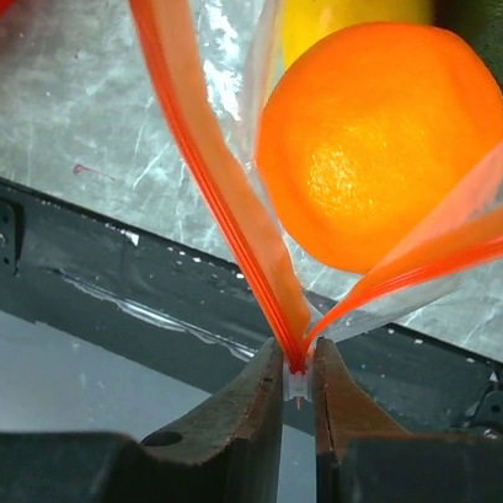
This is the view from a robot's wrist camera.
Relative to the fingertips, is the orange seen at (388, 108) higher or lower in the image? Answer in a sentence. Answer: In the image, the orange seen at (388, 108) appears higher than the fingertips.
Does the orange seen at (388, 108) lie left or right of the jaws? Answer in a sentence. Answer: To grasp the orange seen at (388, 108), the jaws have to slide right.
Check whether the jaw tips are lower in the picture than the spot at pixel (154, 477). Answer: No.
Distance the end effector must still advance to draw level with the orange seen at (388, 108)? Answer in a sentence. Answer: The approach depth from the fingertips to the orange seen at (388, 108) is about 1 in.
